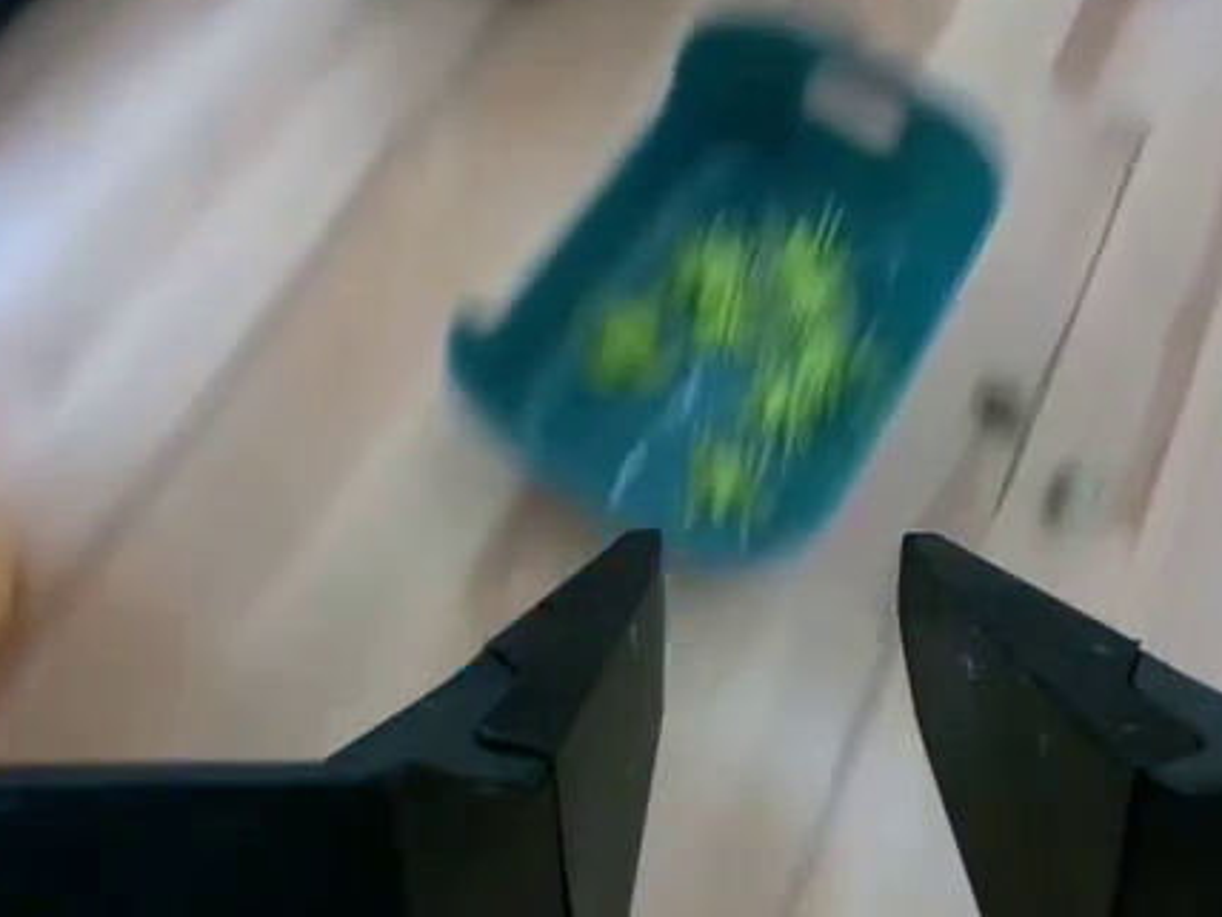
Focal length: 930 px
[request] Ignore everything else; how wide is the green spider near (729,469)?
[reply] 2.0 centimeters
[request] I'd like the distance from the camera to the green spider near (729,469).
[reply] 27.3 centimeters
